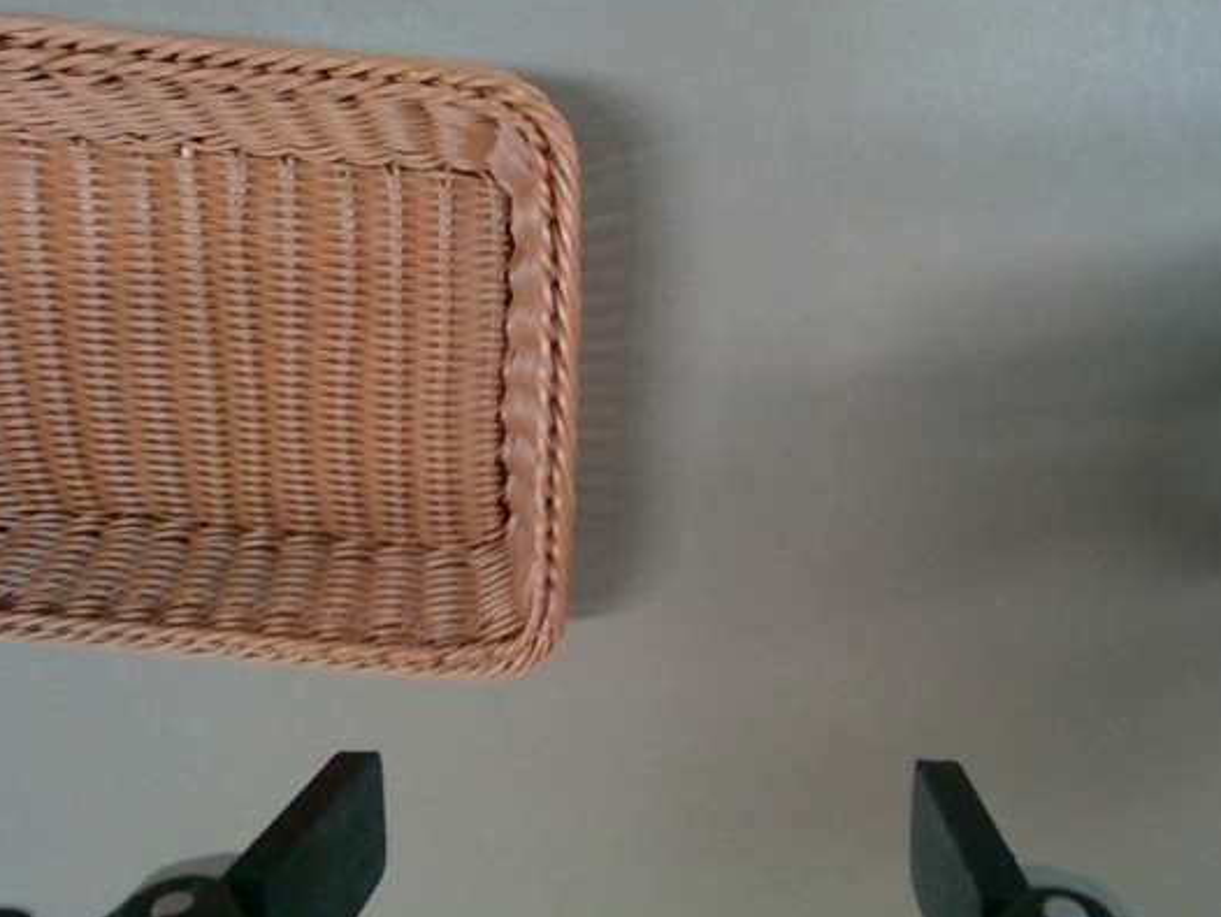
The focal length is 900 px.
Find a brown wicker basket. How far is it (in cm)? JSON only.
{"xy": [268, 282], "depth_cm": 39.1}
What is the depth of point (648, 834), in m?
0.498
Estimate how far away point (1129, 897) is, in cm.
51.3
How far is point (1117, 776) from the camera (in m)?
0.487
